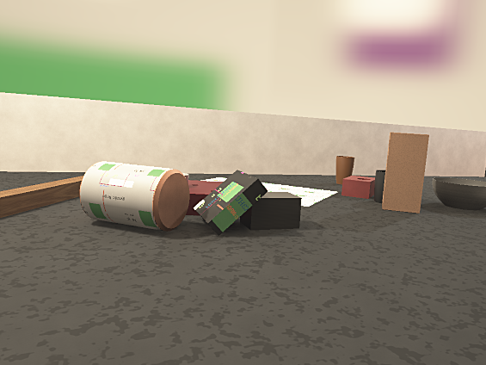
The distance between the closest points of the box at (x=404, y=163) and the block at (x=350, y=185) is 0.071 meters.
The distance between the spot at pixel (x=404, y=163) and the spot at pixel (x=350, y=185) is 0.157 meters.
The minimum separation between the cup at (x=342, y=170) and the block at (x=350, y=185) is 0.091 meters.
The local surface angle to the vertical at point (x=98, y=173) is 45 deg.
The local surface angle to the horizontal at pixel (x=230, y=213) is 90 deg.
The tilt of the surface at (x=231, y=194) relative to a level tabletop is 42 deg.
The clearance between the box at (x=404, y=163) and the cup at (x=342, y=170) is 0.263 meters.
